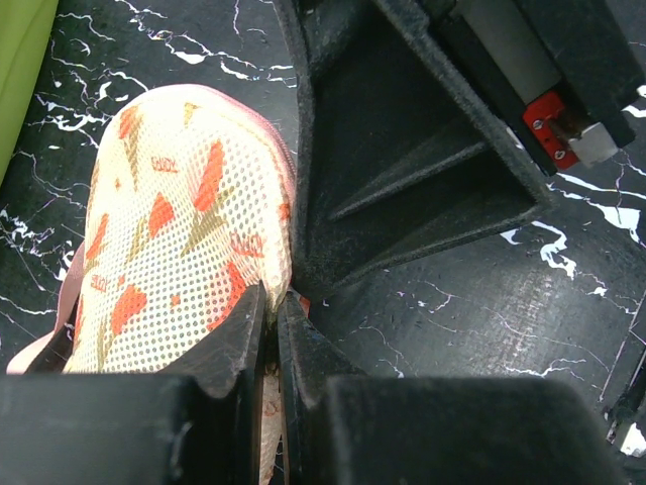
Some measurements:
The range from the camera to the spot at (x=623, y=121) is 9.3 cm.
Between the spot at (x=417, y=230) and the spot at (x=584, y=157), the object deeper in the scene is the spot at (x=417, y=230).
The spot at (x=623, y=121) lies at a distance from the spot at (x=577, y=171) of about 20.6 cm.
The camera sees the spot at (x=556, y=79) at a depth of 9.7 cm.
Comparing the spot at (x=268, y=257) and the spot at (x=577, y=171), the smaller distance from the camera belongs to the spot at (x=268, y=257).
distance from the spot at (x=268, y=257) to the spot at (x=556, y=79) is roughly 8.7 cm
